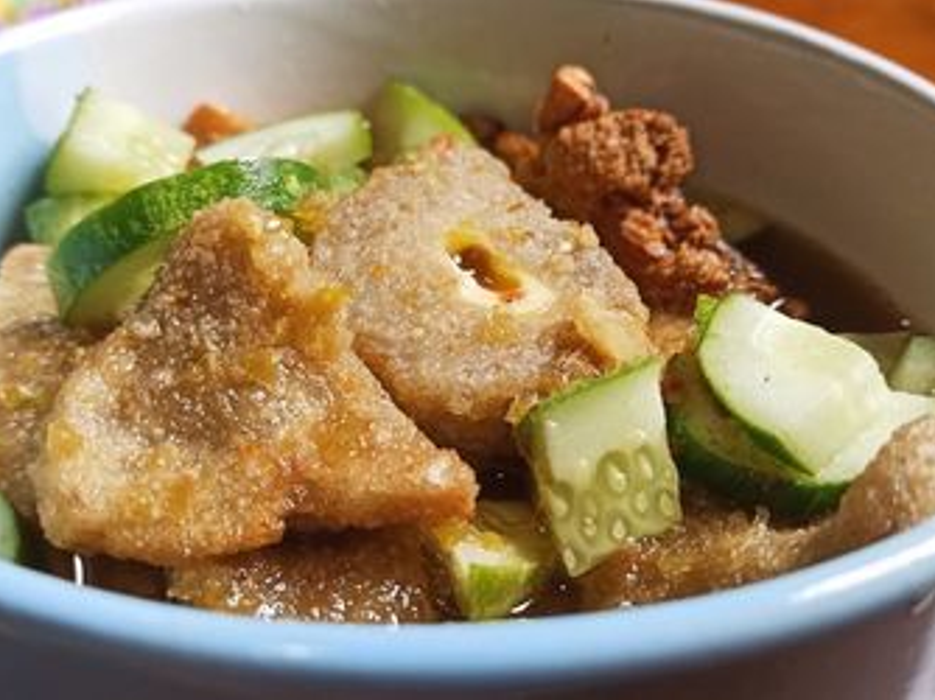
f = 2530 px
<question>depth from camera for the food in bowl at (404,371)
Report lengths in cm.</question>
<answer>approx. 27.9 cm</answer>
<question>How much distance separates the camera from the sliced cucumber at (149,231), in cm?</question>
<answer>approx. 29.8 cm</answer>
